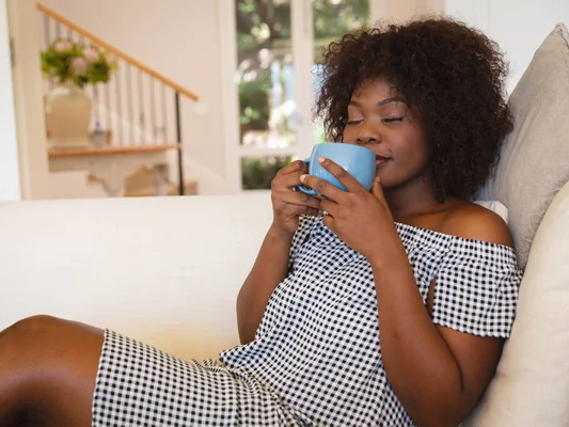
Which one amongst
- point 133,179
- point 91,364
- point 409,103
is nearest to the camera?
point 91,364

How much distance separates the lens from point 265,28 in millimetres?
6447

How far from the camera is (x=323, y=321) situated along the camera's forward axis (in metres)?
1.09

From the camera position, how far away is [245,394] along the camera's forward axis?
1.02 metres

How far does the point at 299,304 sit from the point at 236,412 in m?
0.24

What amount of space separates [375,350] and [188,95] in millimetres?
5376

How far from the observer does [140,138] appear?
691 cm

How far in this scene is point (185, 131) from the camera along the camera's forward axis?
6775 millimetres

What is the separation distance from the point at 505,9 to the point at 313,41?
182 inches

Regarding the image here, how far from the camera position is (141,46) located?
6.68 m

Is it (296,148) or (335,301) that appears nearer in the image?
(335,301)

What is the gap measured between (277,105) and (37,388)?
5.72 m

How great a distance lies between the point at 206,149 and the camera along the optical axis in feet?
22.1

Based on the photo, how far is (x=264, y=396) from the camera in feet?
3.39

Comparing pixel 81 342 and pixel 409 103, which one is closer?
pixel 81 342

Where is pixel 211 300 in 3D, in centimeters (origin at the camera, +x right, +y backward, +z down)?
(-17, -155, 21)

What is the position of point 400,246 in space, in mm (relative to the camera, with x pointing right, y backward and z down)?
(183, -1033, 51)

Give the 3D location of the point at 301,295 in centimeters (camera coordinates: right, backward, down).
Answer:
(3, -116, 14)

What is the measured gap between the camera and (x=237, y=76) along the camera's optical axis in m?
6.54

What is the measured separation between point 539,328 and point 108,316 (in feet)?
3.30

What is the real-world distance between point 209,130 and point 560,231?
593cm

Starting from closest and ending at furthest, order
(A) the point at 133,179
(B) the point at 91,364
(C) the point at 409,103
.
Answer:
(B) the point at 91,364 < (C) the point at 409,103 < (A) the point at 133,179

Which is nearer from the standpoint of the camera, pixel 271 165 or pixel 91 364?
pixel 91 364
